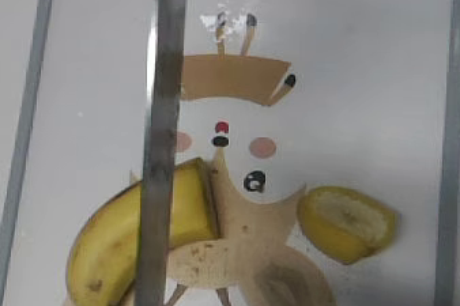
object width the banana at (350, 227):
42 mm
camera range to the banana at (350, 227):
294 mm
